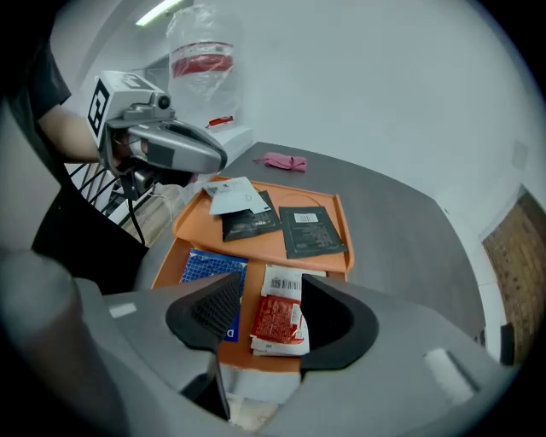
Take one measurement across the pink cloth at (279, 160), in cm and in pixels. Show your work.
Physical size ≈ 17.1 cm
Edges: (260, 157), (306, 165)
Apparent size = √((306 - 260)² + (165 - 157)²) = 47 px
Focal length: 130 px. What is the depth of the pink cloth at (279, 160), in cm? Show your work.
Depth = focal length · physical size / apparent size = 130 · 17.1 / 47 = 47.3 cm
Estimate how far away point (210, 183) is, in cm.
20.7
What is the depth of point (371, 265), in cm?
21.4
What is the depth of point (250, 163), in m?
0.449
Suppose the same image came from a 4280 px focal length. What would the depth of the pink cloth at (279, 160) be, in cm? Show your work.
Depth = focal length · physical size / apparent size = 4280 · 17.1 / 47 = 1557.2 cm
